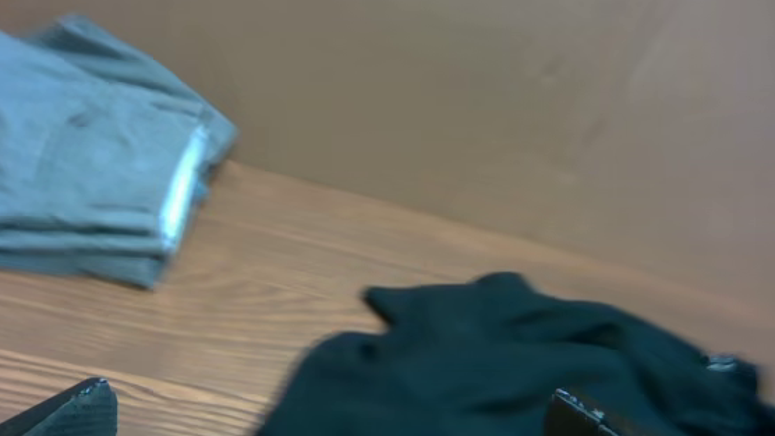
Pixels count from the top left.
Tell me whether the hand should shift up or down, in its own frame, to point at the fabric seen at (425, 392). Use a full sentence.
For pointing at the fabric seen at (425, 392), the required vertical shift in the end effector's frame is down.
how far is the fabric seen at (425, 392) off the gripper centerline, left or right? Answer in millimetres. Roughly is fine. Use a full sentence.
The sideways correction needed to align the end effector with the fabric seen at (425, 392) is 59 millimeters to the right.
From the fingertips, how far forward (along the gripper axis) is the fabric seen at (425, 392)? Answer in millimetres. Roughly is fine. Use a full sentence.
The forward distance from the fingertips along the approach axis to the fabric seen at (425, 392) is 148 millimeters.
